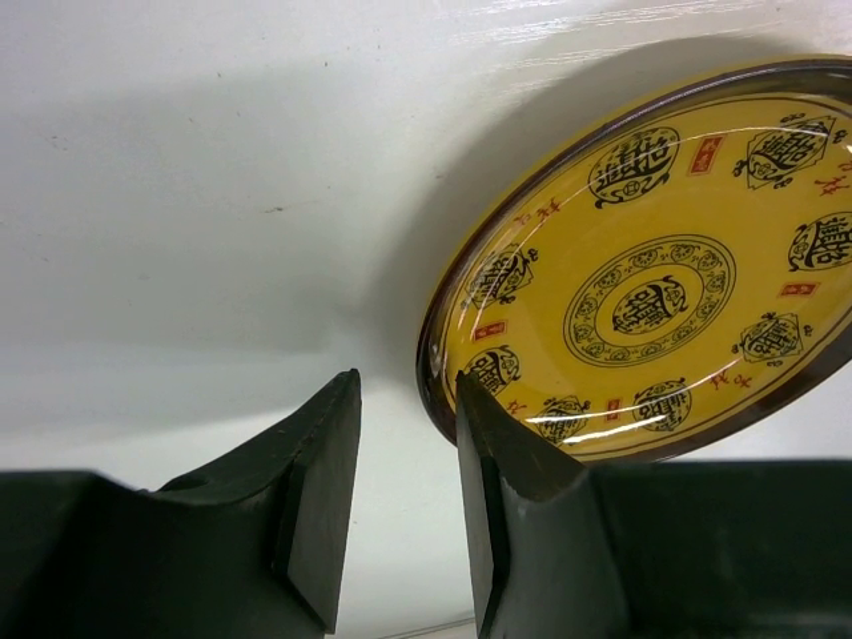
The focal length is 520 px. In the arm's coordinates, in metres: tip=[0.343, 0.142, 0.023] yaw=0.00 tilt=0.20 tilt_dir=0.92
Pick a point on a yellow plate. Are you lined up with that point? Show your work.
Yellow plate: pixel (652, 293)
Going straight down, the gripper lands at: (402, 350)
Offset right in the picture ≈ 0.070 m
Offset up in the picture ≈ 0.022 m
Picture right, in the arm's axes = (cos(yaw), sin(yaw)) = (cos(0.00), sin(0.00)) = (1.000, 0.000)
Picture up, in the arm's axes = (-sin(yaw), cos(yaw)) = (0.000, 1.000)
Move = offset right × picture right + offset up × picture up = 0.070 × (1.000, 0.000) + 0.022 × (0.000, 1.000) = (0.070, 0.022) m
Target = tip + move = (0.343, 0.142) + (0.070, 0.022) = (0.413, 0.164) m
Length of the move = √(0.070² + 0.022²) = 0.073 m
Lined up (within 0.02 m)? 0.073 ≥ 0.02, so no
